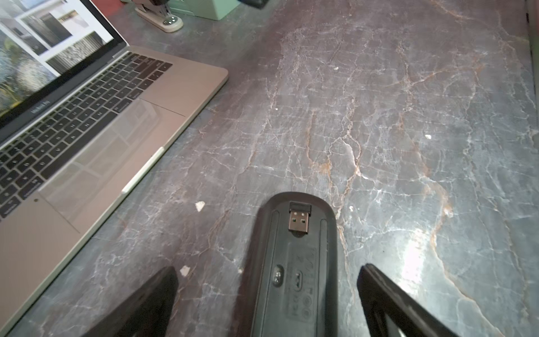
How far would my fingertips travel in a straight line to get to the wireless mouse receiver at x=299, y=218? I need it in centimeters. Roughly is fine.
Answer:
Around 4 centimeters.
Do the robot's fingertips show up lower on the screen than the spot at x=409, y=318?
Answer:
No.
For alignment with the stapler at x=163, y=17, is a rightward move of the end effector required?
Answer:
No.
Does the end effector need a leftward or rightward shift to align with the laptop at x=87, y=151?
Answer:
Left.
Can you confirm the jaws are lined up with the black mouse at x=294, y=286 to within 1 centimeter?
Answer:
No.
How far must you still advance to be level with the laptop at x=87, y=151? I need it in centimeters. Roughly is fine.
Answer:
Around 13 centimeters.
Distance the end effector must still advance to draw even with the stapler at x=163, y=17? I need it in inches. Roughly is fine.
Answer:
Around 14 inches.
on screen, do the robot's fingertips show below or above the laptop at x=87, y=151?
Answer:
Below.
